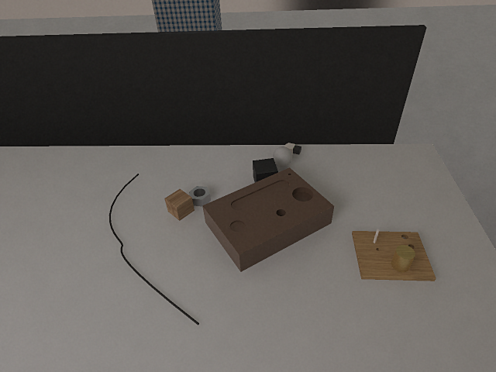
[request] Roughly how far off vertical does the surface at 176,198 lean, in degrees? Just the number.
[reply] 90
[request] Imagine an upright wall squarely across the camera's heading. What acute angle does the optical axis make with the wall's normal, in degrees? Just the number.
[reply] 42
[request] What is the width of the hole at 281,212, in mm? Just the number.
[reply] 17
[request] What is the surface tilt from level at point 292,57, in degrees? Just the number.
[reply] 90
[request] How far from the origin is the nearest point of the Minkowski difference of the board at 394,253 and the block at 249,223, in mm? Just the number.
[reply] 42
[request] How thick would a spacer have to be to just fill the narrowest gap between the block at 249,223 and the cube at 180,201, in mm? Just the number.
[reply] 41
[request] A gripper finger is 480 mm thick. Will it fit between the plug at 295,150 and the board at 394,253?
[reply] No
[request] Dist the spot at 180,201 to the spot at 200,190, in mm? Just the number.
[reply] 66
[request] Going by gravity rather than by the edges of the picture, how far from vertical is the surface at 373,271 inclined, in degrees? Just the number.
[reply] 90
